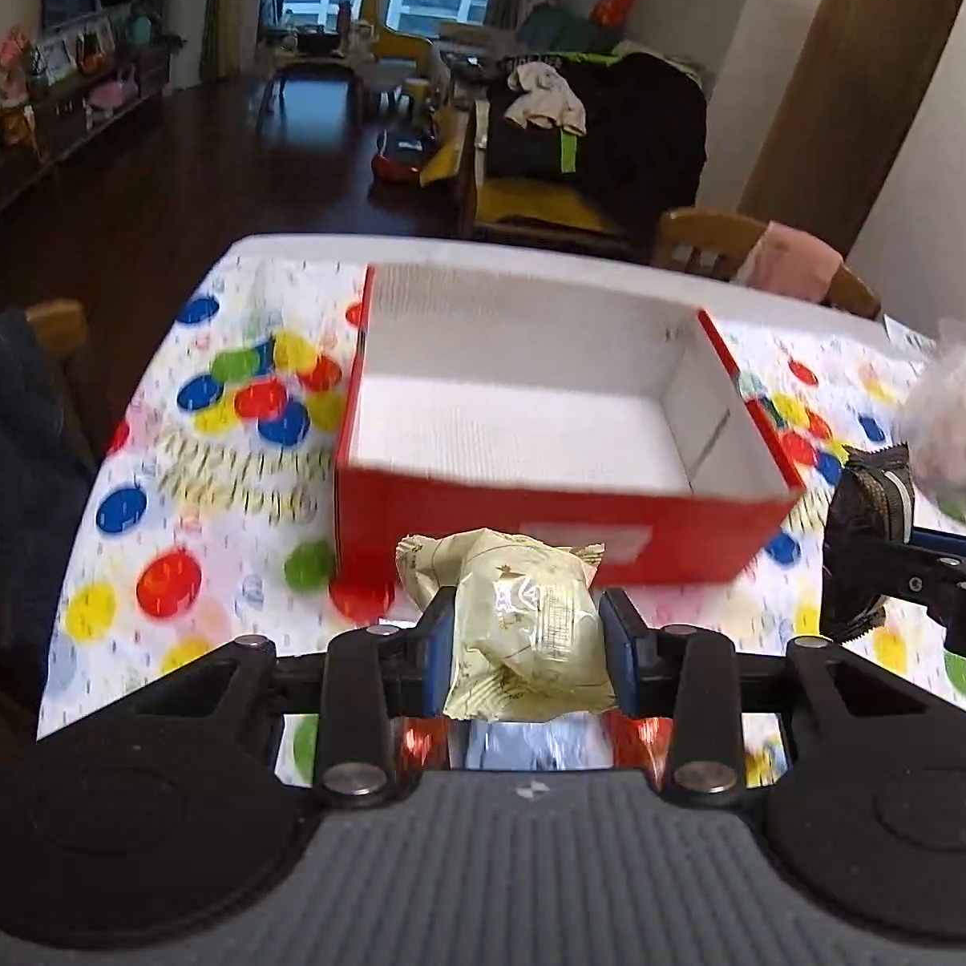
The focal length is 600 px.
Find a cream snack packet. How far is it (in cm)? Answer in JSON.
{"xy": [526, 627], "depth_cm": 13.8}
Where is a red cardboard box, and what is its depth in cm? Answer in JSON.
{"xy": [566, 414], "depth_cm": 51.6}
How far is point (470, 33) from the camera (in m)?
3.628
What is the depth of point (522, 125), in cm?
176.7
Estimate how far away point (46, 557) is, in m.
0.431
